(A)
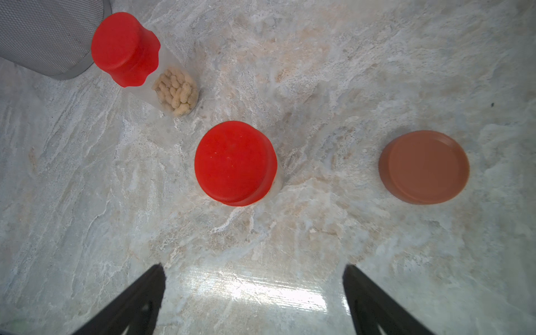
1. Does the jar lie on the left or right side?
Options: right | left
left
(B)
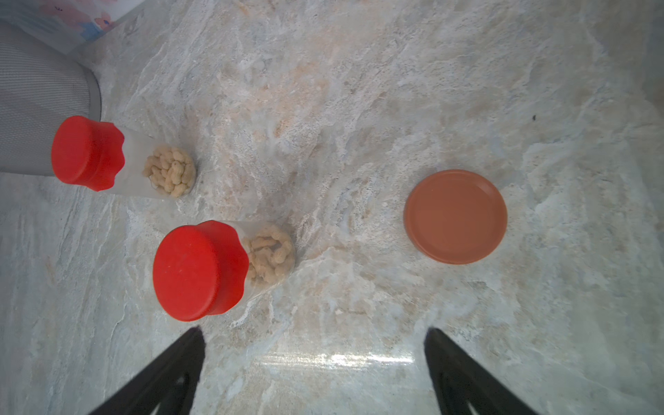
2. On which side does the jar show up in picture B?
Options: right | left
left
